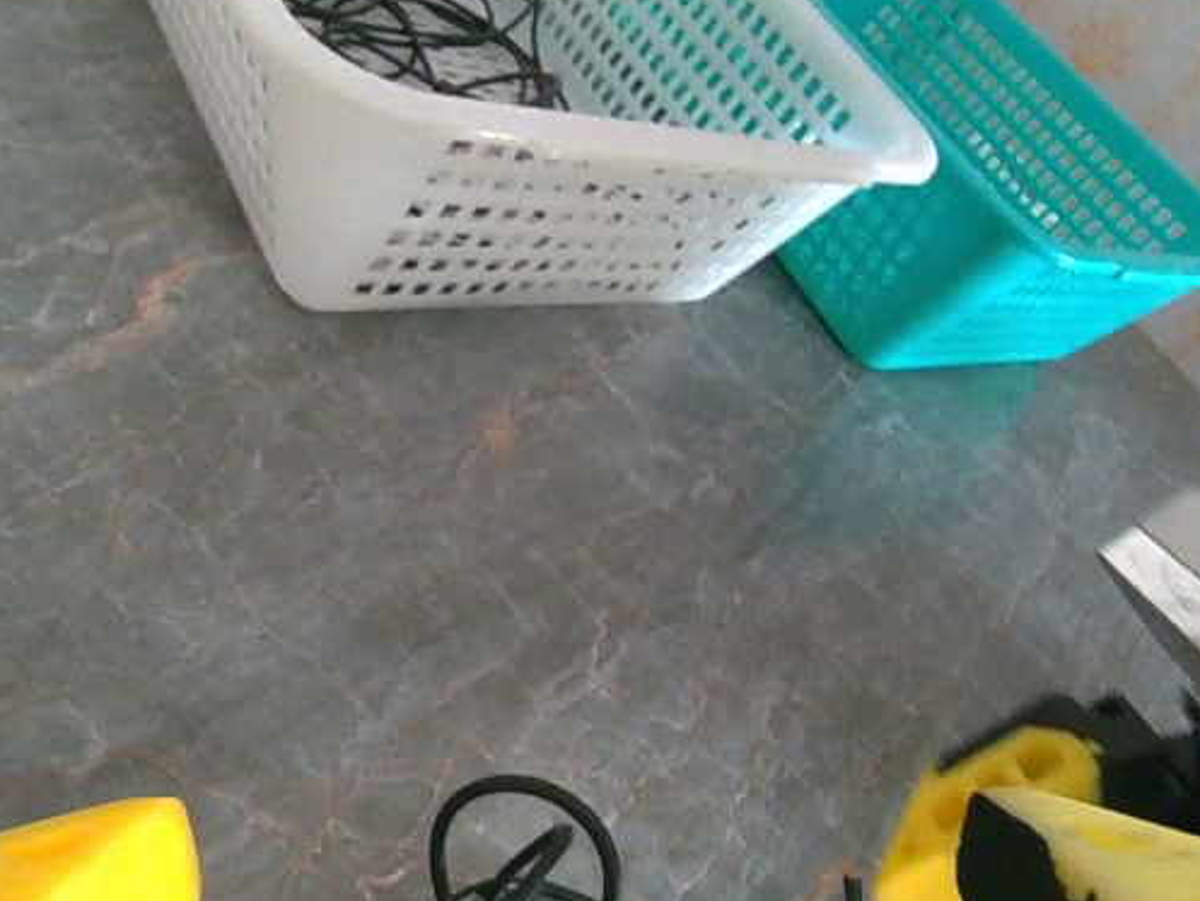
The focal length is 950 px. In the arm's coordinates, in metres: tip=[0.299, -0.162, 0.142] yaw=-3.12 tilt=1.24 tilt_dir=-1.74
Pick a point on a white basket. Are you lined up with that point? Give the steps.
White basket: pixel (387, 196)
Spot straight below the gripper: below the image
Error right in the image ≈ -0.024 m
Error up in the image ≈ 0.189 m
Image right, in the arm's axes = (cos(yaw), sin(yaw)) = (cos(-3.12), sin(-3.12)) = (-1.000, -0.022)
Image up, in the arm's axes = (-sin(yaw), cos(yaw)) = (0.022, -1.000)
Move = error right * image right + error up * image up = -0.024 * (-1.000, -0.022) + 0.189 * (0.022, -1.000) = (0.028, -0.188) m
New position = tip + move = (0.299, -0.162) + (0.028, -0.188) = (0.327, -0.350) m
Length of the move = sqrt(0.028^2 + (-0.188)^2) = 0.190 m
Lined up (within 0.02 m)? 0.190 >= 0.02, so no
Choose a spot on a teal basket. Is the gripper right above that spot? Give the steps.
Teal basket: pixel (1073, 269)
Spot straight below the gripper: below the image
Error right in the image ≈ 0.225 m
Error up in the image ≈ 0.265 m
Image right, in the arm's axes = (cos(yaw), sin(yaw)) = (cos(-3.12), sin(-3.12)) = (-1.000, -0.022)
Image up, in the arm's axes = (-sin(yaw), cos(yaw)) = (0.022, -1.000)
Move = error right * image right + error up * image up = 0.225 * (-1.000, -0.022) + 0.265 * (0.022, -1.000) = (-0.219, -0.270) m
New position = tip + move = (0.299, -0.162) + (-0.219, -0.270) = (0.080, -0.432) m
Length of the move = sqrt((-0.219)^2 + (-0.270)^2) = 0.348 m
Lined up (within 0.02 m)? 0.348 >= 0.02, so no
